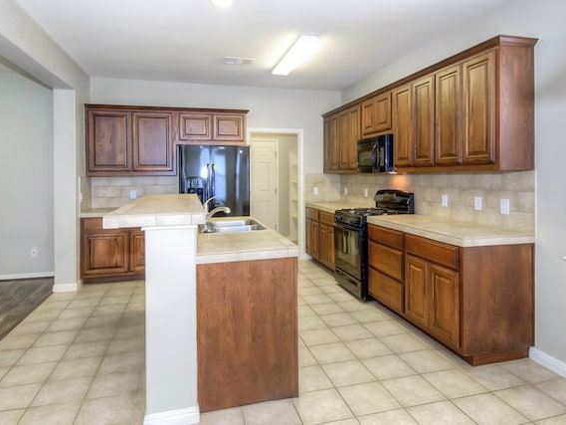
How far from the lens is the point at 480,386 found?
2411 mm

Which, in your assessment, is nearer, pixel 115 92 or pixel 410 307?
pixel 410 307

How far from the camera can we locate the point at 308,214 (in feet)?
19.5

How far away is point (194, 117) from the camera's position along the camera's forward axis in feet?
17.0

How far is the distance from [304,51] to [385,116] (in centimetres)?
109

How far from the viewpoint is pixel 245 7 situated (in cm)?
307

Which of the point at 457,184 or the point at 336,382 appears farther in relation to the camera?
the point at 457,184

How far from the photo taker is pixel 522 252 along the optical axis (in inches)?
107

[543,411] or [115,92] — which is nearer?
[543,411]

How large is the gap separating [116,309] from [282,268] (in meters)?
2.48

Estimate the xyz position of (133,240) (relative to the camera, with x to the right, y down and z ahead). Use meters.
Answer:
(-1.86, 0.35, 4.85)

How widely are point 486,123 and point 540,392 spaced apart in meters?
1.77

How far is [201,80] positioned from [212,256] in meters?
3.88

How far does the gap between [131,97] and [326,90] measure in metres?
2.85

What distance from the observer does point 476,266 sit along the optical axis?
262 centimetres

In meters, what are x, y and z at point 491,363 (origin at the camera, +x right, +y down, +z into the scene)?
(1.46, 1.06, 2.70)

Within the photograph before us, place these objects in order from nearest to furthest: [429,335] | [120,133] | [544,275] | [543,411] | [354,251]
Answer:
[543,411], [544,275], [429,335], [354,251], [120,133]

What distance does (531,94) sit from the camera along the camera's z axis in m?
2.68

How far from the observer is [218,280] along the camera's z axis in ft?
7.01

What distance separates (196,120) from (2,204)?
2.68 m

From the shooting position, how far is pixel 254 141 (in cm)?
764

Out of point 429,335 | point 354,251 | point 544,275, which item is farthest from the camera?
point 354,251

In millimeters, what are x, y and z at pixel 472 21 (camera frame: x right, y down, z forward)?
(1639, -1647, 3327)
